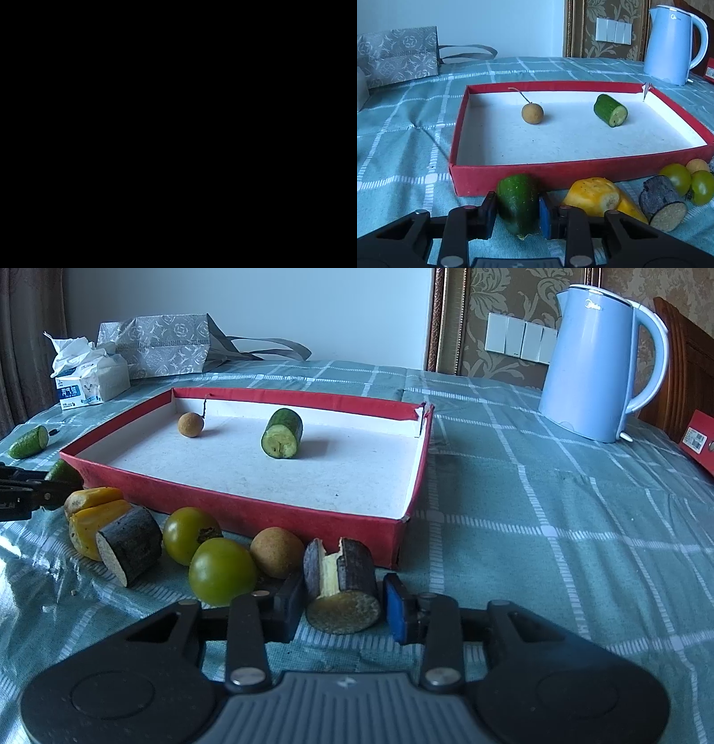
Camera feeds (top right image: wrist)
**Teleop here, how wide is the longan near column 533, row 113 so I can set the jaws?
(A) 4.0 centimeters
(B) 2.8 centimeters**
B

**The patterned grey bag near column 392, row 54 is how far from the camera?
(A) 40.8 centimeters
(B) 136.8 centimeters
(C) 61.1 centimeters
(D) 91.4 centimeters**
A

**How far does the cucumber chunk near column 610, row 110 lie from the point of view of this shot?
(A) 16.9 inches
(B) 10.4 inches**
B

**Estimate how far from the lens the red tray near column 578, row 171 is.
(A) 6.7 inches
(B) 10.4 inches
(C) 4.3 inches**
A

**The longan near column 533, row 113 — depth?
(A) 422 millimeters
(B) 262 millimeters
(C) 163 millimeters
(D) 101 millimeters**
B

